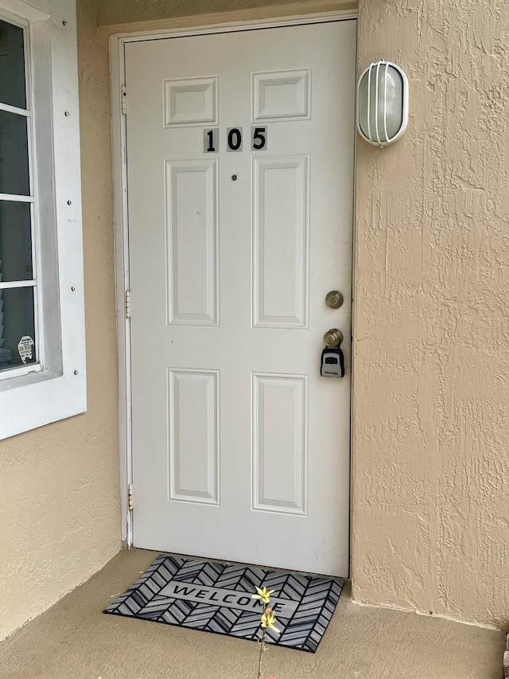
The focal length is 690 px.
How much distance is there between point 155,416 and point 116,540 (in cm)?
58

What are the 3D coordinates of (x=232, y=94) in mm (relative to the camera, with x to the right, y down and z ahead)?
(-88, -980, 2742)

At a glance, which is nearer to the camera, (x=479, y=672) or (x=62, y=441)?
(x=479, y=672)

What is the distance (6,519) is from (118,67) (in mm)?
1852

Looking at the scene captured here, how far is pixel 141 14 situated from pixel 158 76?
0.24m

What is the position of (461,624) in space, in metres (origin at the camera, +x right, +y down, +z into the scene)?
(0.75, 1.04, 2.49)

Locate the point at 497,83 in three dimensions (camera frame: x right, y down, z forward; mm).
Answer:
(816, -860, 2301)

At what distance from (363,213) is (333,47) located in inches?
25.9

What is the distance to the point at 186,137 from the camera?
2.82m

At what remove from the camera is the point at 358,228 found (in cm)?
252

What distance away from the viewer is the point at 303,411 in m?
2.80

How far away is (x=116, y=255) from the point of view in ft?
9.71

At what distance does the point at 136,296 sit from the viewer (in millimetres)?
2971

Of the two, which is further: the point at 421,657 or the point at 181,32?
the point at 181,32

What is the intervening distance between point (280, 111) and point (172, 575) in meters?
1.93

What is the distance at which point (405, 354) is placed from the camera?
251 cm

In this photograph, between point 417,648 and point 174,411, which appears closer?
point 417,648

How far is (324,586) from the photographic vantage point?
108 inches

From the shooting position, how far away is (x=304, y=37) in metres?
2.62

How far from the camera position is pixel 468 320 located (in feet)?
7.93

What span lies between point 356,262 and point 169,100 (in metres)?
1.06
